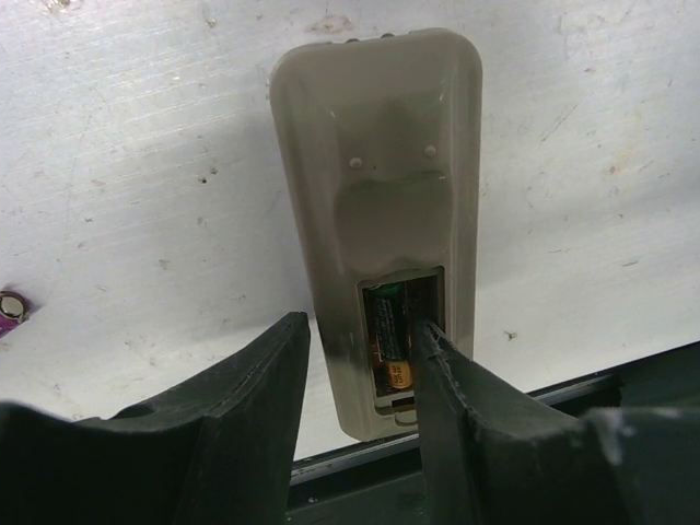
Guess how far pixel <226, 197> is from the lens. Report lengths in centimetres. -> Roughly 13.1 centimetres.
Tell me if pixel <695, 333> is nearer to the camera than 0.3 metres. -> Yep
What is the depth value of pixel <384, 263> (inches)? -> 4.9 inches.
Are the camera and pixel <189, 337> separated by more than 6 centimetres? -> Yep
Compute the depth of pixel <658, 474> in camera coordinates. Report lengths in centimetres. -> That's 3.0 centimetres.
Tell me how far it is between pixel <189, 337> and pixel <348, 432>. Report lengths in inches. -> I get 2.5 inches.
